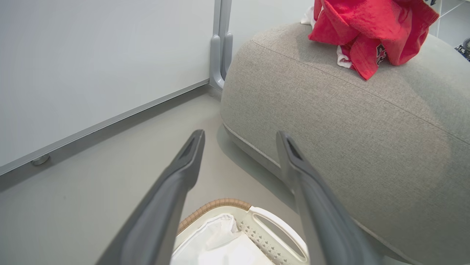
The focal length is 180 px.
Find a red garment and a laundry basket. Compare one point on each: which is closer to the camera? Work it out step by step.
Red garment: at (377, 28), depth: about 23.1 cm
Laundry basket: at (247, 214), depth: about 28.9 cm
Comparison: 23.1 < 28.9
Closer: red garment
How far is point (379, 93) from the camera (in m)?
0.257
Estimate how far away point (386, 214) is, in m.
0.281
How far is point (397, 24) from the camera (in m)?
0.237
